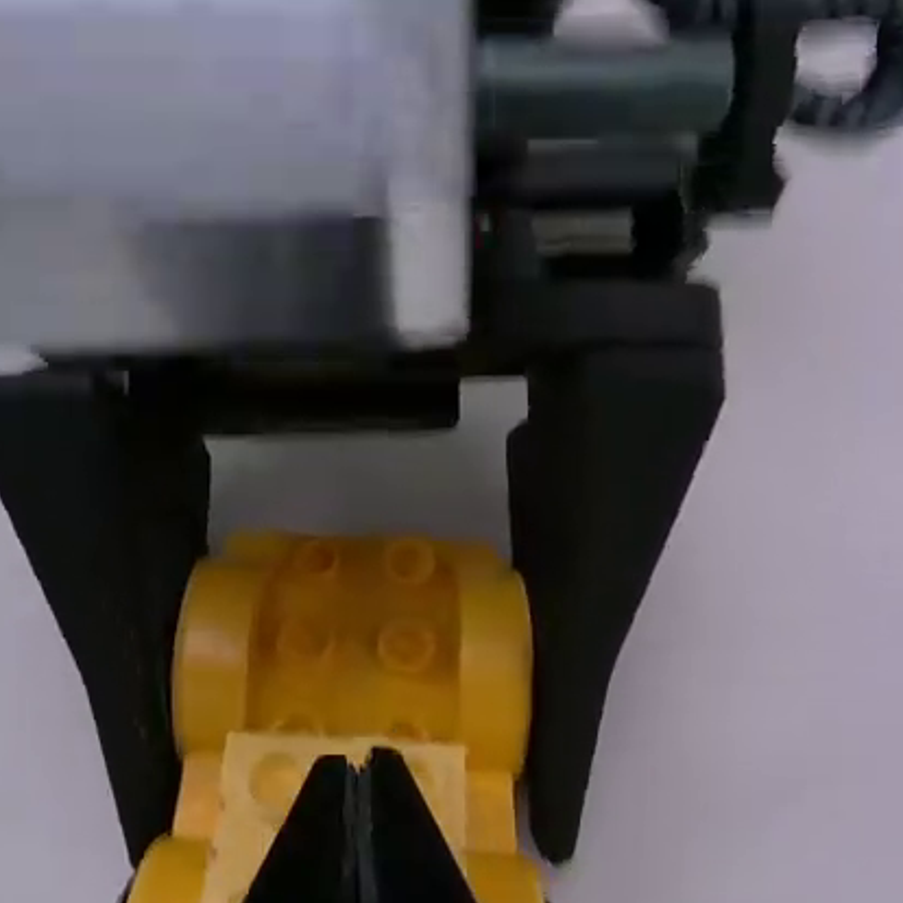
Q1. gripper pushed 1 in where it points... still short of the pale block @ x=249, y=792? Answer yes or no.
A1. No

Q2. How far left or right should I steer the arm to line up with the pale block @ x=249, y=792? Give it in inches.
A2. Left: 0.6 in

